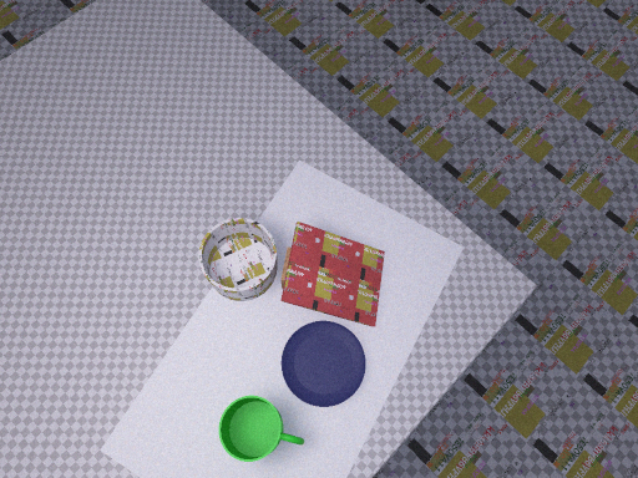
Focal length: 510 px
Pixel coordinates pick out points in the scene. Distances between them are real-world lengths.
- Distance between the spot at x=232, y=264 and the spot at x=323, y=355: 23 cm
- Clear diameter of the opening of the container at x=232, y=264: 12 cm
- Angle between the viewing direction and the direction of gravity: 21 degrees
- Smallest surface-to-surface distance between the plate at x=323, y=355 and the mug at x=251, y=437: 4 cm
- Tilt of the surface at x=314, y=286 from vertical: 65 degrees
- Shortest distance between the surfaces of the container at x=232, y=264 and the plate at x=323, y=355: 9 cm
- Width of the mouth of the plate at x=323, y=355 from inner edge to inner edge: 14 cm
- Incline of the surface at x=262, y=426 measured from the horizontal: 0 degrees
